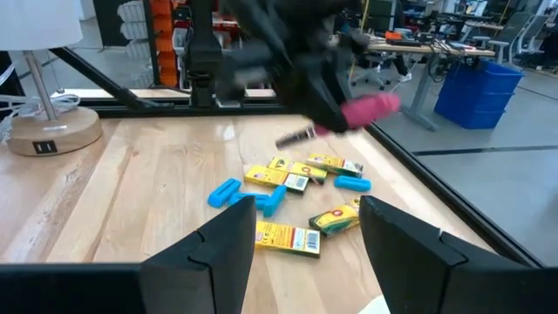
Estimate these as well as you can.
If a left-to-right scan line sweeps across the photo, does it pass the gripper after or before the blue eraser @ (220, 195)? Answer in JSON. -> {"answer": "after"}
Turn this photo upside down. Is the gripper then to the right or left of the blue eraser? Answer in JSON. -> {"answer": "left"}
